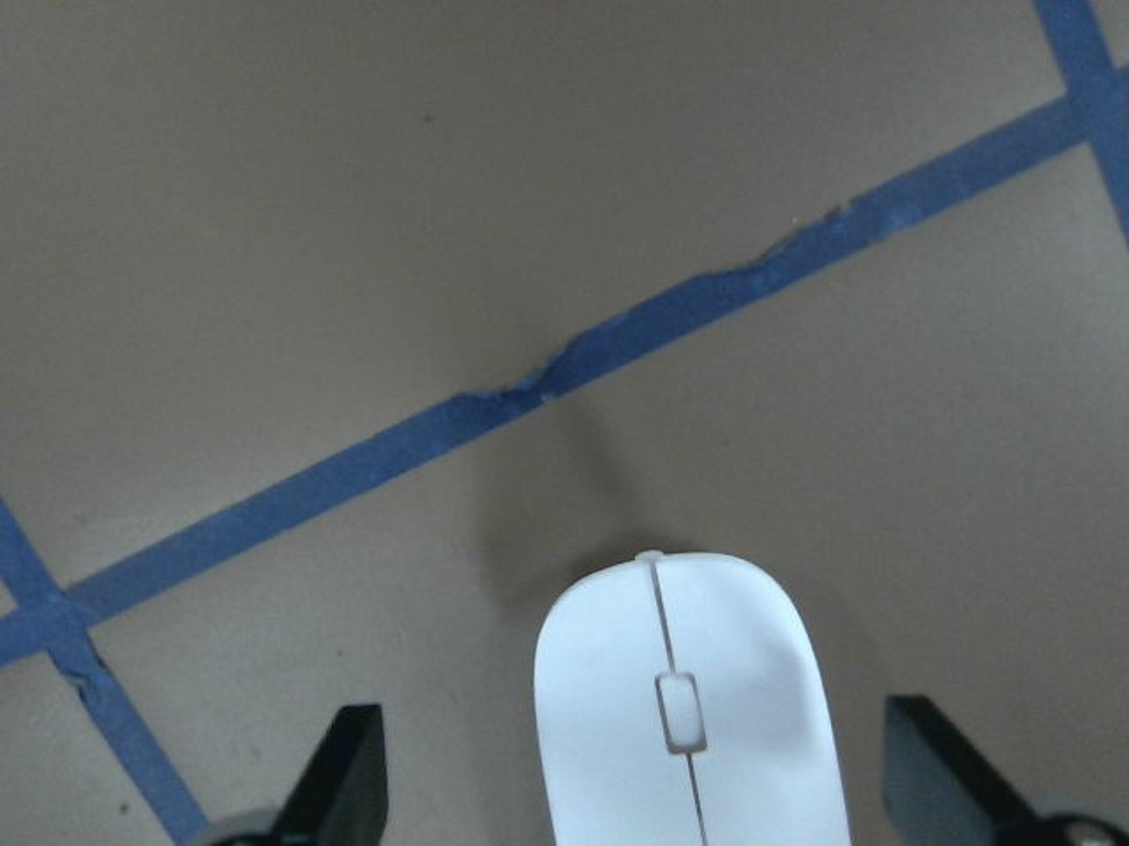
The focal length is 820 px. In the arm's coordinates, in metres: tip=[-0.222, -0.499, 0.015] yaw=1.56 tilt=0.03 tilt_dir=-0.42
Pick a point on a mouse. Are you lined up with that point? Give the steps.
Mouse: pixel (690, 721)
Where the gripper would land: (630, 723)
Gap right in the picture ≈ 0.011 m
Gap up in the picture ≈ 0.002 m
Picture right, in the arm's axes = (cos(yaw), sin(yaw)) = (cos(1.56), sin(1.56)) = (0.011, 1.000)
Picture up, in the arm's axes = (-sin(yaw), cos(yaw)) = (-1.000, 0.011)
Move = gap right · picture right + gap up · picture up = 0.011 · (0.011, 1.000) + 0.002 · (-1.000, 0.011) = (-0.002, 0.011) m
Target = tip + move = (-0.222, -0.499) + (-0.002, 0.011) = (-0.224, -0.488) m
Distance to move = √((-0.002)² + 0.011²) = 0.011 m
Lined up (within 0.02 m)? 0.011 < 0.02, so yes
